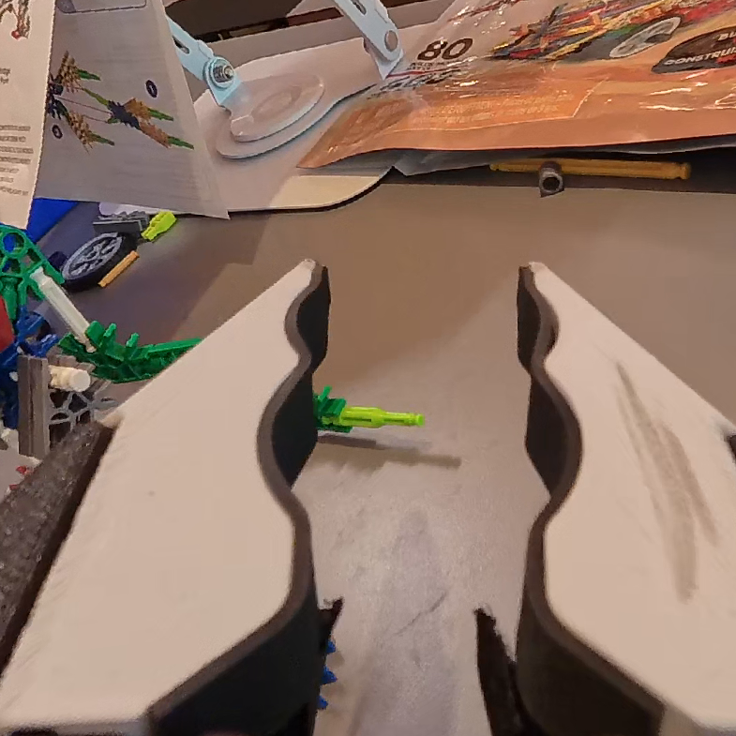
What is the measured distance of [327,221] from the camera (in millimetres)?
351

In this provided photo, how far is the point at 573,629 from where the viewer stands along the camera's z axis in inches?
2.72

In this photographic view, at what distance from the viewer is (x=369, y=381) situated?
0.867 ft

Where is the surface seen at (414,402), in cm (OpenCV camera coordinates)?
(1.8, 1.1, 24.7)

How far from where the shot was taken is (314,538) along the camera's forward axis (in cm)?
22.8

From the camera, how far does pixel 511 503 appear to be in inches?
8.02

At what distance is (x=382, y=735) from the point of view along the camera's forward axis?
7.01 inches

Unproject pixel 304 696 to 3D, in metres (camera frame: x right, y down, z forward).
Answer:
(-0.006, 0.034, 0.079)

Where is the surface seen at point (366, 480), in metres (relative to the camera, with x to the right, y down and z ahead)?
(0.002, 0.035, 0.234)

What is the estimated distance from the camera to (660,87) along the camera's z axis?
264 millimetres

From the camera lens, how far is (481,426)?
8.93 inches

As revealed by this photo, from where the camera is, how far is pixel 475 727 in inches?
6.65
